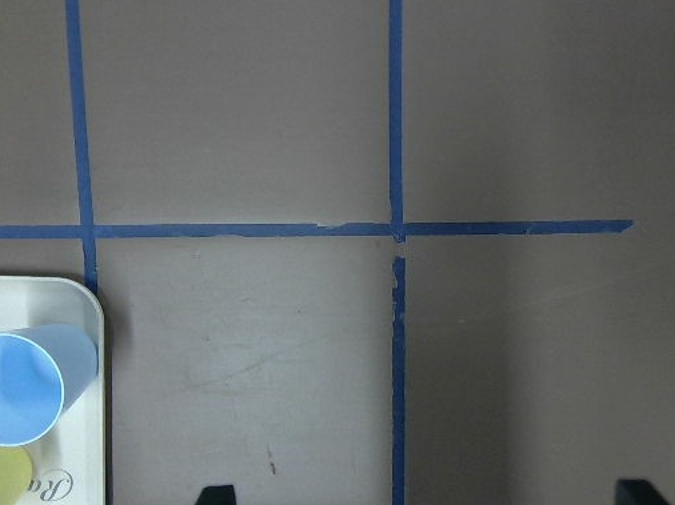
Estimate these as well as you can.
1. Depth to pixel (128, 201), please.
19.3 inches.
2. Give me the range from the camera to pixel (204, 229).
19.3 inches.
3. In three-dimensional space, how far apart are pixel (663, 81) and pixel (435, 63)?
7.0 inches.
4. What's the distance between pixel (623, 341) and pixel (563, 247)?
3.7 inches.
